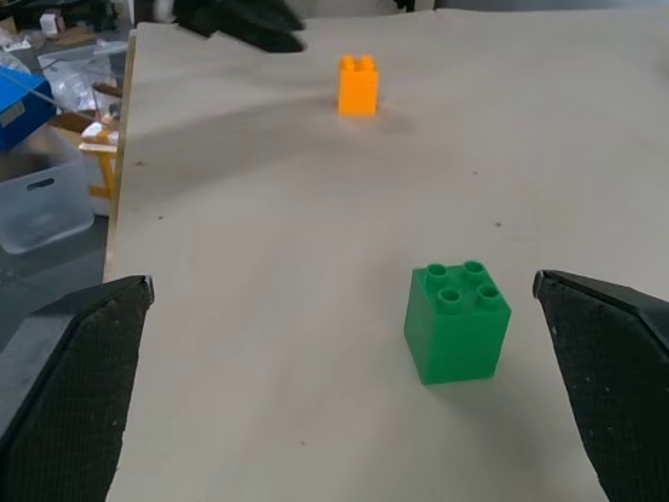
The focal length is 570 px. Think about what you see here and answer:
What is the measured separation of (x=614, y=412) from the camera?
3.16 inches

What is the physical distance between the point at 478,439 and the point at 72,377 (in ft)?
0.582

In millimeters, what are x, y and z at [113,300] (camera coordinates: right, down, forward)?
(-34, 8, 87)

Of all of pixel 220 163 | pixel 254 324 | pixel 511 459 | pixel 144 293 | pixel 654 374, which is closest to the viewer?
pixel 654 374

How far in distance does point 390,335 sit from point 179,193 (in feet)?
0.576

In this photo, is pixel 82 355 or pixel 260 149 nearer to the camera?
pixel 82 355

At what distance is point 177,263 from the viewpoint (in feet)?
0.979

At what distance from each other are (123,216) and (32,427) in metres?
0.291

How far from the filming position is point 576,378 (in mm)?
92

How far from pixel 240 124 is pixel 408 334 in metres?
0.260

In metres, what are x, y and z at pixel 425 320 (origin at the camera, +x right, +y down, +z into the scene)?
(0.036, 0.028, 0.228)

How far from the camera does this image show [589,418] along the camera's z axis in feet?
0.285

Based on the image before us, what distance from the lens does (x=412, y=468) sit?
8.00 inches

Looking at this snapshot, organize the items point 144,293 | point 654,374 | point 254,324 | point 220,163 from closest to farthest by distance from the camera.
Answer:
1. point 654,374
2. point 144,293
3. point 254,324
4. point 220,163

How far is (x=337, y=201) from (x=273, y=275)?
8.3 cm

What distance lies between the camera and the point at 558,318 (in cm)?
9.7

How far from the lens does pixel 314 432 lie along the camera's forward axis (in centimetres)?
21.4

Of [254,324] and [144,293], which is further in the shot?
[254,324]

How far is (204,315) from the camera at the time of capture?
10.40 inches

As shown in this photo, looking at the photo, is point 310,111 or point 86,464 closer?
point 86,464

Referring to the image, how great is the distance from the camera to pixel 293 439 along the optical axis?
0.694 ft

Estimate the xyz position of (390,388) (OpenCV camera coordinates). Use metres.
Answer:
(0.023, 0.057, 0.234)

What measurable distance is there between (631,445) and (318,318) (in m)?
0.196
